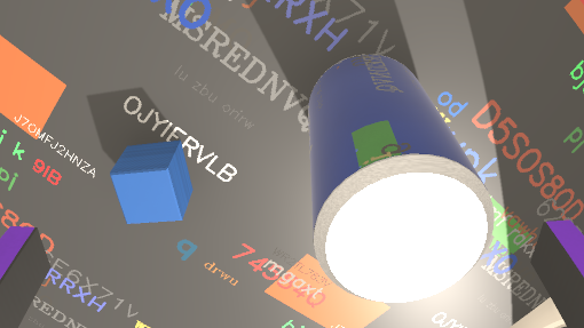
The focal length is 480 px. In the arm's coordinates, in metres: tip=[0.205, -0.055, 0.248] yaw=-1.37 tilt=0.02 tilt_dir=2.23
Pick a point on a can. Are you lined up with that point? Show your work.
Can: at (391, 185)
Going straight down, the gripper lands at: (295, 36)
Error right in the picture ≈ 0.031 m
Error up in the picture ≈ -0.017 m
Picture right, in the arm's axes = (cos(yaw), sin(yaw)) = (cos(-1.37), sin(-1.37)) = (0.199, -0.980)
Picture up, in the arm's axes = (-sin(yaw), cos(yaw)) = (0.980, 0.199)
Move = error right × picture right + error up × picture up = 0.031 × (0.199, -0.980) + (-0.017) × (0.980, 0.199) = (-0.010, -0.034) m
New position = tip + move = (0.205, -0.055) + (-0.010, -0.034) = (0.195, -0.089) m
Length of the move = √((-0.010)² + (-0.034)²) = 0.035 m
Lined up (within 0.02 m)? 0.035 ≥ 0.02, so no
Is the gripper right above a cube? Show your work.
Cube: at (152, 182)
Going straight down, the gripper lands at: (295, 36)
Error right in the picture ≈ -0.077 m
Error up in the picture ≈ -0.069 m
Picture right, in the arm's axes = (cos(yaw), sin(yaw)) = (cos(-1.37), sin(-1.37)) = (0.199, -0.980)
Picture up, in the arm's axes = (-sin(yaw), cos(yaw)) = (0.980, 0.199)
Move = error right × picture right + error up × picture up = -0.077 × (0.199, -0.980) + (-0.069) × (0.980, 0.199) = (-0.083, 0.062) m
New position = tip + move = (0.205, -0.055) + (-0.083, 0.062) = (0.122, 0.007) m
Length of the move = √((-0.083)² + 0.062²) = 0.104 m
Lined up (within 0.02 m)? 0.104 ≥ 0.02, so no
